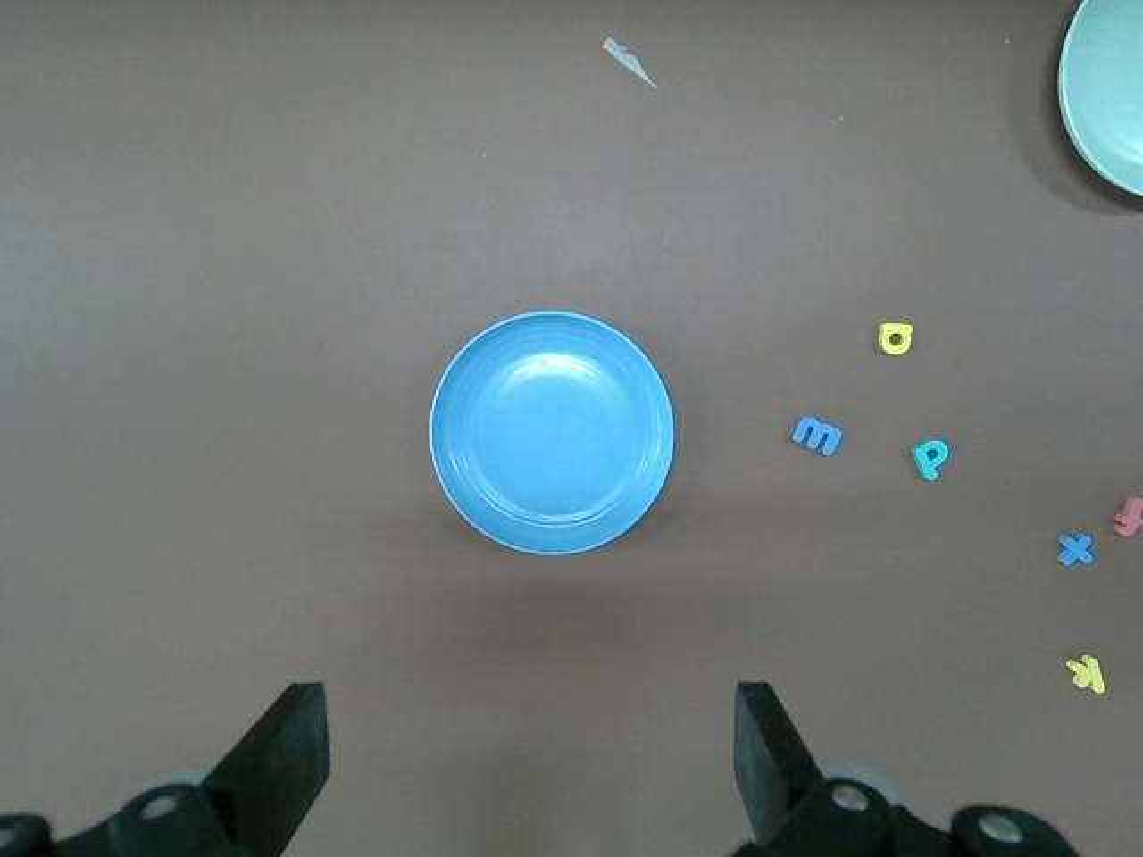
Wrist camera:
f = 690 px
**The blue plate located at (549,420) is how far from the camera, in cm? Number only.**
57.4

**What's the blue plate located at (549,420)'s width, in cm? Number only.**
19.5

